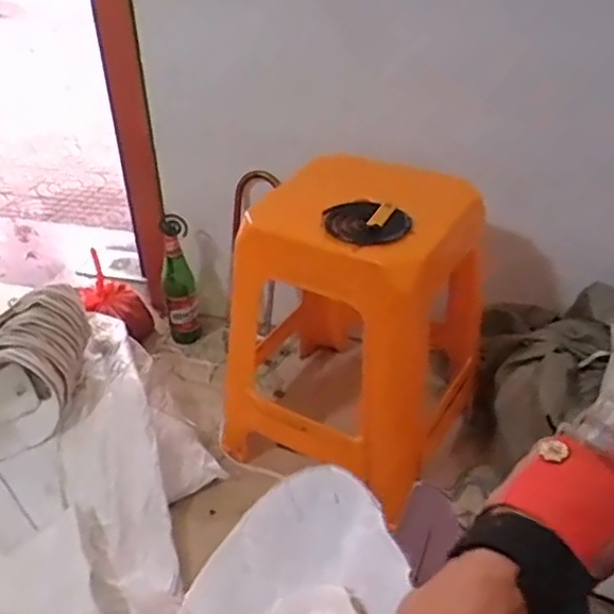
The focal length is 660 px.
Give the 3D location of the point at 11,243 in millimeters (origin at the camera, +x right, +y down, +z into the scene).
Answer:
(-976, -209, 2112)

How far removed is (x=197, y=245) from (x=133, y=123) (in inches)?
11.37

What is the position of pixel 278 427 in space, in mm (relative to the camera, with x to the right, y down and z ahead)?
(-49, 207, 1123)

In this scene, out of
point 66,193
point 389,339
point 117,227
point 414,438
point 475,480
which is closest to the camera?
point 389,339

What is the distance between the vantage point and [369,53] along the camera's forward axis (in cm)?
146.6

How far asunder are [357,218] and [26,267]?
51.38 inches

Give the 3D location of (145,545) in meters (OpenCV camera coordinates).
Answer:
(-0.262, 0.387, 1.033)

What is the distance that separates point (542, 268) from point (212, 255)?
2.303 ft

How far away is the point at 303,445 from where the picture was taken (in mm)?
1111

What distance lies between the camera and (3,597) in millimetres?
927

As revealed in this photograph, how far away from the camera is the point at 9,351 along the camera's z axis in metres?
1.057

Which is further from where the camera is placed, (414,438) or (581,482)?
(414,438)

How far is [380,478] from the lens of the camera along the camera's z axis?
3.477ft

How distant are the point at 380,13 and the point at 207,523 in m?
0.992

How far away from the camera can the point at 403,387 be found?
1.034 metres

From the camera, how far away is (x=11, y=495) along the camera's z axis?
1045mm

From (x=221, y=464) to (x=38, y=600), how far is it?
38.4 cm

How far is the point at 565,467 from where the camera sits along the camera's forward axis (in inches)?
13.10

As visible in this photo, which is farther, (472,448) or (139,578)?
(472,448)

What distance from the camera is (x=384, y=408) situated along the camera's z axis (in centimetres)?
103.8

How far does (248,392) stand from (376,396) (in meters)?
0.229

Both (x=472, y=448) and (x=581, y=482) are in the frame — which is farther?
(x=472, y=448)

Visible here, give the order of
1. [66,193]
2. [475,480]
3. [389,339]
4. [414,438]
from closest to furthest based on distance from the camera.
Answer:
[389,339]
[414,438]
[475,480]
[66,193]
